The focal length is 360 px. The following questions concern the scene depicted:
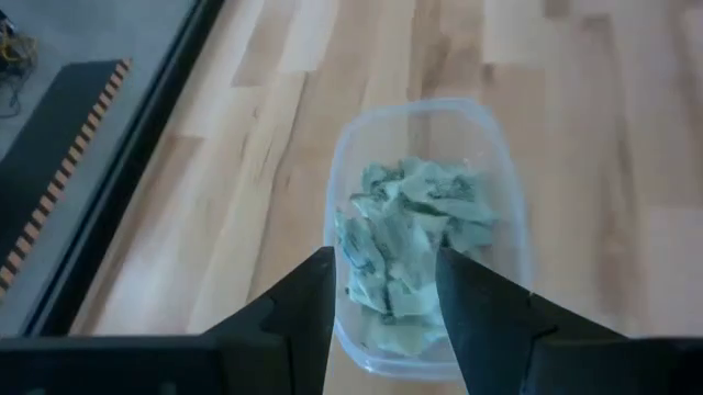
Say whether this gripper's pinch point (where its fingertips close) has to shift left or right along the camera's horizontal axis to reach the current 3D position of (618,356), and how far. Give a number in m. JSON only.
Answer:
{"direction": "right", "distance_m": 0.021}

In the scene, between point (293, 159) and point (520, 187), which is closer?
point (520, 187)

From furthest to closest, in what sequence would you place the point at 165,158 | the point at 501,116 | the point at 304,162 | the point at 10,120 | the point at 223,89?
the point at 10,120 → the point at 223,89 → the point at 165,158 → the point at 304,162 → the point at 501,116

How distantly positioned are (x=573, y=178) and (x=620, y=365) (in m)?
0.205

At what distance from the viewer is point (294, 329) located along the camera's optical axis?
0.061m

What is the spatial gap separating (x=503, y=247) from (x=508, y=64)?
0.143 meters

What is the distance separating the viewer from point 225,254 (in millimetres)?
251

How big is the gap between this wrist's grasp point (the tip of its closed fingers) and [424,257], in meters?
0.070

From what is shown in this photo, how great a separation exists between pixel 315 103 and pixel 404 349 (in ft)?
0.663

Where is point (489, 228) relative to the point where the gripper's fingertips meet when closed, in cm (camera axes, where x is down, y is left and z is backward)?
(-0.3, -6.6, -9.0)

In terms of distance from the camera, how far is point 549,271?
19.7 centimetres

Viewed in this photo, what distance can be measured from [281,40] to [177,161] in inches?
5.87

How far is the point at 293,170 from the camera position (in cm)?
26.8

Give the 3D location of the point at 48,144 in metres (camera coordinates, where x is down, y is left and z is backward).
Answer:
(-0.275, 1.482, -1.705)

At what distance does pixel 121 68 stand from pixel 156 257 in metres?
2.023

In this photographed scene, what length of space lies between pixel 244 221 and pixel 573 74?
0.256 meters

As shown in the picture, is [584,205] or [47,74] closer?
[584,205]

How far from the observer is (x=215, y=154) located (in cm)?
29.3

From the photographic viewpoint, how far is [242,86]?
1.056 feet

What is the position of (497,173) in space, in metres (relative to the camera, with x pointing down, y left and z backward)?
(-0.017, -0.092, -0.229)

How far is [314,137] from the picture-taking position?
0.908ft

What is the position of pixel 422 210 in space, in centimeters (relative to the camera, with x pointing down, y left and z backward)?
(0.5, -3.7, -19.5)

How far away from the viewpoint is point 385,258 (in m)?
0.175

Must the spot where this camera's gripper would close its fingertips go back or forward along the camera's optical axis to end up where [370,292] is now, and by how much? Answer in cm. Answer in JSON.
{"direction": "forward", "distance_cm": 6.5}

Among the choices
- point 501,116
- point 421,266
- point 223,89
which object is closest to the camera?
point 421,266

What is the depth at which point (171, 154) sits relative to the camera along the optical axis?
305 mm

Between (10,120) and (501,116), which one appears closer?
(501,116)
